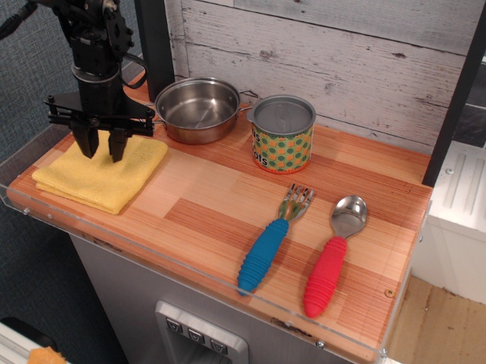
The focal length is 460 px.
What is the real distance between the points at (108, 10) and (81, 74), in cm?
7.2
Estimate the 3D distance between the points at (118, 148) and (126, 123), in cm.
3.0
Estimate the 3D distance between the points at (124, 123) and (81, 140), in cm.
4.9
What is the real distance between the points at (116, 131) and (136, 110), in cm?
2.8
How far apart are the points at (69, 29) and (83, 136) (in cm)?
11.1
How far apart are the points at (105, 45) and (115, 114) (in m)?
0.076
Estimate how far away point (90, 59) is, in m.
0.389
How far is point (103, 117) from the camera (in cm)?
43.7
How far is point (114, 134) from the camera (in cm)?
45.1
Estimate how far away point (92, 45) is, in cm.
37.7
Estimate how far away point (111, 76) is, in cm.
40.4
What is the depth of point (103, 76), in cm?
40.0
